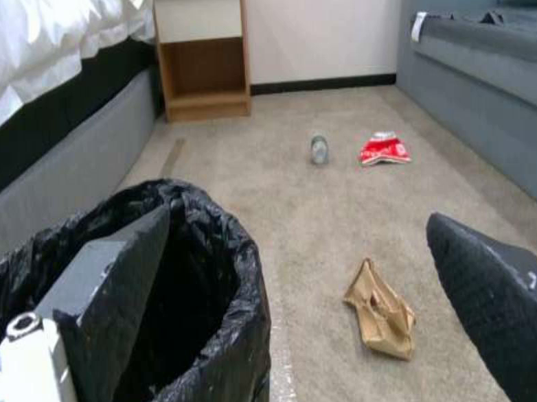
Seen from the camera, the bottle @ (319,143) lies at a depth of 1.16 metres.
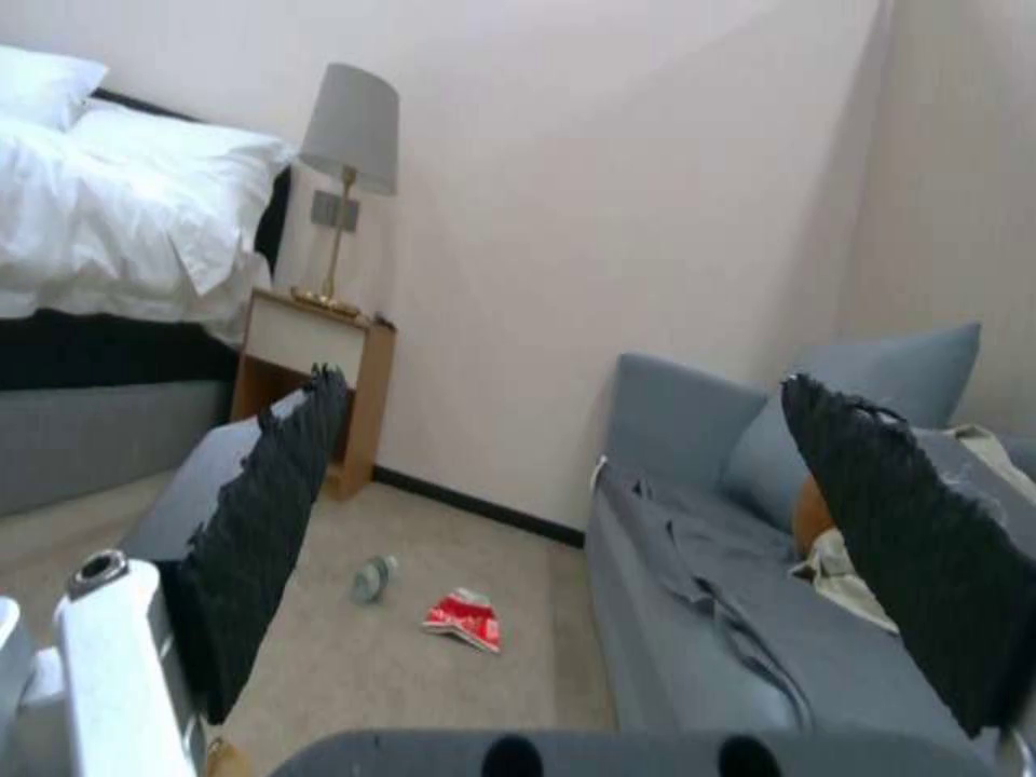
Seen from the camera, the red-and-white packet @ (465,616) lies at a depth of 1.16 metres.
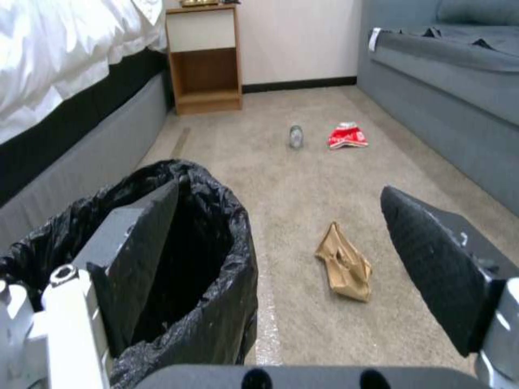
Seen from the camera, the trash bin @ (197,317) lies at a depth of 0.20 metres.
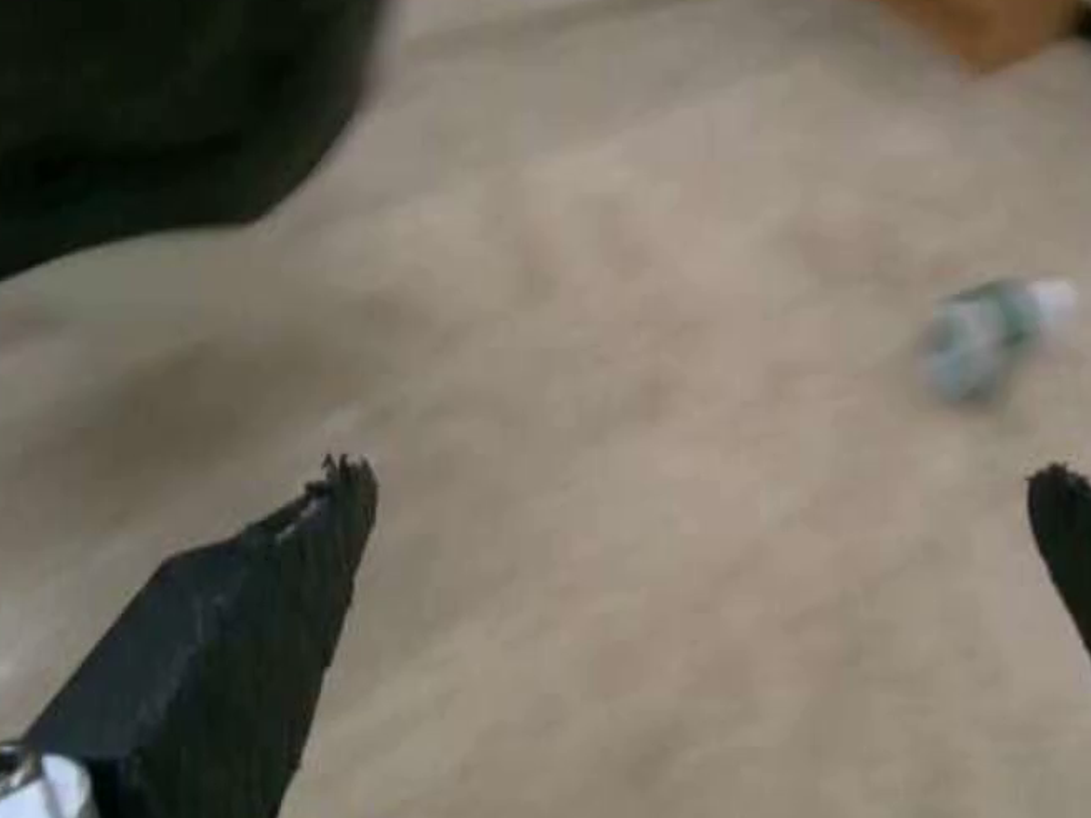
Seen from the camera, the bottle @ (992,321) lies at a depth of 0.64 metres.
